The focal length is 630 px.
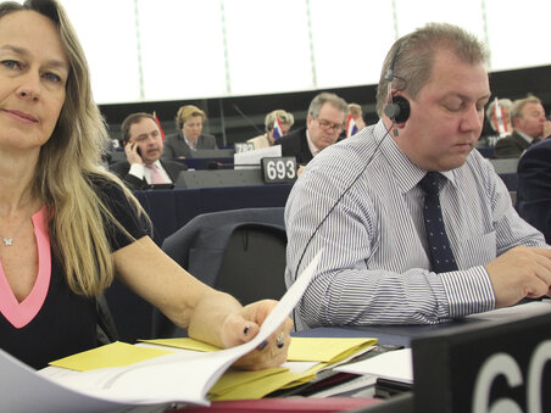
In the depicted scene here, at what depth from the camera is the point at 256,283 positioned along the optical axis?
64.9 inches

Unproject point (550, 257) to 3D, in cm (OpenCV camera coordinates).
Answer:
(50, 9, 122)

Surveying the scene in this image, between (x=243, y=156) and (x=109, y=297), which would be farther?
(x=243, y=156)

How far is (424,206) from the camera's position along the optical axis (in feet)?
4.96

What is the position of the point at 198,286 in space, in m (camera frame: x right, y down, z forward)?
(-0.14, 0.15, 1.15)

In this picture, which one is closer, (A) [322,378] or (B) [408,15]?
(A) [322,378]

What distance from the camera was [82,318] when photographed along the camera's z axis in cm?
118

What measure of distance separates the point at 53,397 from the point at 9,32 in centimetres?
95

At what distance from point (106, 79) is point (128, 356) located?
8.47 meters

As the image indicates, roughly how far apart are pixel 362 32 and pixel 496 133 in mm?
2377

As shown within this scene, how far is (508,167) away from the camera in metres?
4.36

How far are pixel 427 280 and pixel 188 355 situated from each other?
0.65 metres

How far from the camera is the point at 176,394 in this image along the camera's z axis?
470 mm

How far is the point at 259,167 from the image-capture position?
360 cm

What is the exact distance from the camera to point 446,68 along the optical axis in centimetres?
148

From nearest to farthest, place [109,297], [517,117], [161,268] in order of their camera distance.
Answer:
[161,268]
[109,297]
[517,117]

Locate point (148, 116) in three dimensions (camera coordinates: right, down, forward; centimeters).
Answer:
(-96, -68, 475)

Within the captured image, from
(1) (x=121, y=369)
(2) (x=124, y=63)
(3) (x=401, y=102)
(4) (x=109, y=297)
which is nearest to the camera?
(1) (x=121, y=369)

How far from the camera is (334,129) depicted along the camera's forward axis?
16.9 feet

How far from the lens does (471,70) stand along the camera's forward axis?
1.48 metres

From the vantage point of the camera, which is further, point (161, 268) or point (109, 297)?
point (109, 297)

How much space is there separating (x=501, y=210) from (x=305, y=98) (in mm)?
7642

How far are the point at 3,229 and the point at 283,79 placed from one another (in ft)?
27.2
